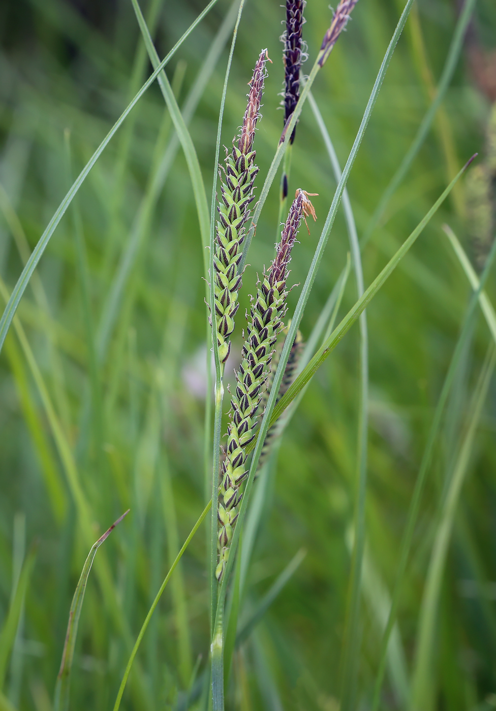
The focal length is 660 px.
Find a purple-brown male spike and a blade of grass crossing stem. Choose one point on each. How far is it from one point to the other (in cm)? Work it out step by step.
Purple-brown male spike: pixel (253, 104), depth ≈ 6.5 cm
Blade of grass crossing stem: pixel (291, 333), depth ≈ 6.9 cm
Gap across the image ≈ 2.3 cm
Depth gap = 6.9 - 6.5 = 0.4 cm
Distance = √(gap across the image² + depth gap²) = √(2.3² + 0.4²) = 2.3 cm
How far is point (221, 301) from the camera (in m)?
0.068
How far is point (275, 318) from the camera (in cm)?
6.6
